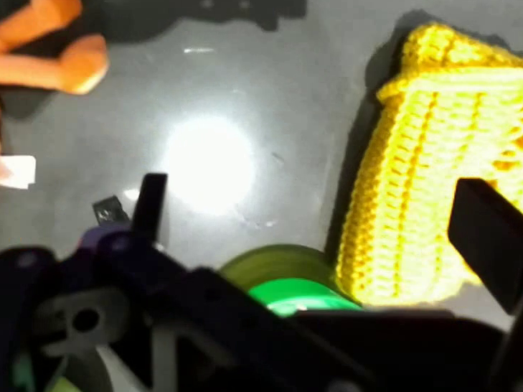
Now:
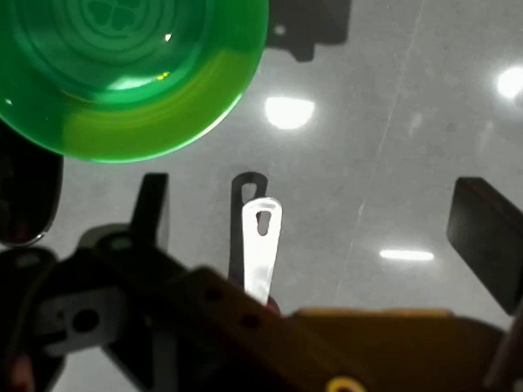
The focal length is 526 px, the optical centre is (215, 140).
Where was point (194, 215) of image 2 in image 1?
out of view
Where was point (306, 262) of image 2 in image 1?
out of view
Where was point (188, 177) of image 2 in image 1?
out of view
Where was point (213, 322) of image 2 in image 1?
on the gripper
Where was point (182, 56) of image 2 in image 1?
hidden
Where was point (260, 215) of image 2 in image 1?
out of view
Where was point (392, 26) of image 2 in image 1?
hidden
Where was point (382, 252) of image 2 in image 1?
out of view
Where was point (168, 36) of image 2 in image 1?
hidden
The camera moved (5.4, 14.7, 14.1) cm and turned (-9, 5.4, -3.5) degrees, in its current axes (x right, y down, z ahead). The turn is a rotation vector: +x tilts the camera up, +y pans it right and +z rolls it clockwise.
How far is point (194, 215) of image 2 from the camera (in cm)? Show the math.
In image 1: out of view, so can't triangulate
Depth ≈ 29.3 cm
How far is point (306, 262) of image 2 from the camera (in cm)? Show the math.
In image 1: out of view, so can't triangulate
Depth ≈ 32.1 cm
